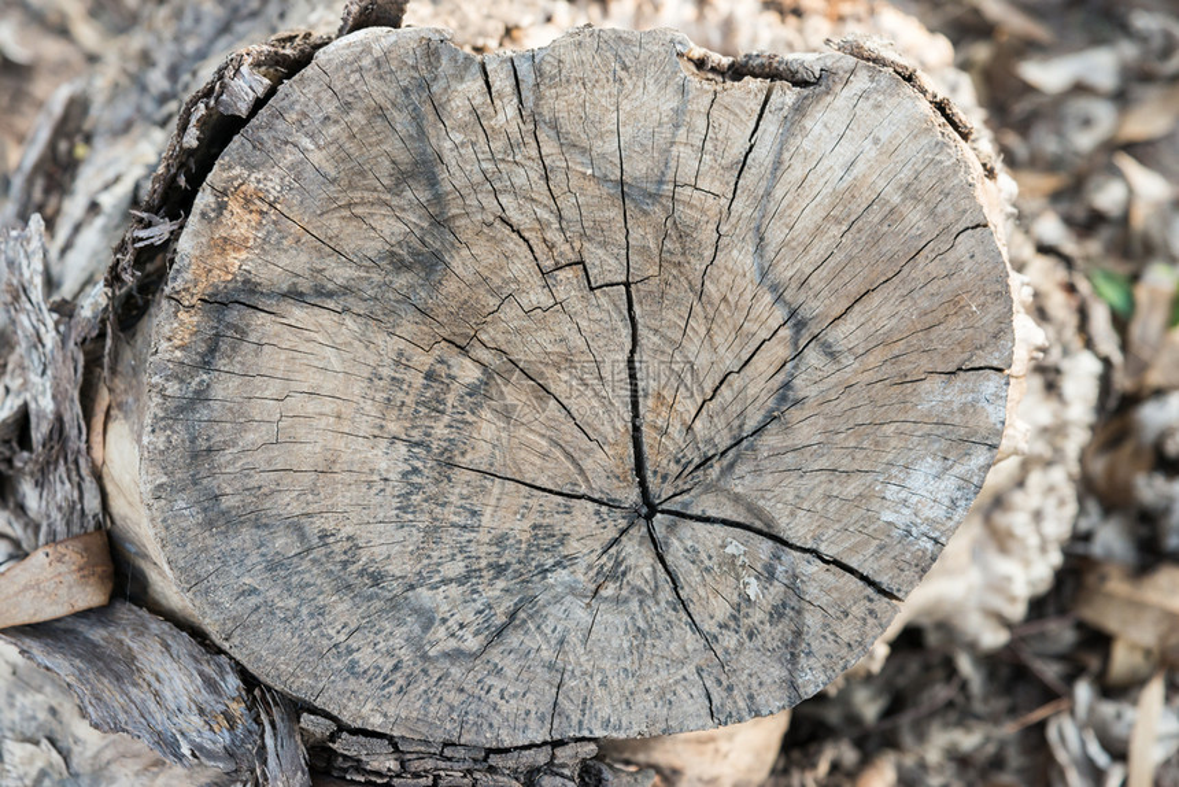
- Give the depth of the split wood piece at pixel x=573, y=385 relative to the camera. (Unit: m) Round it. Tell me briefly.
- Around 0.34 meters.
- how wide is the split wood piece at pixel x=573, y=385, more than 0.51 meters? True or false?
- false
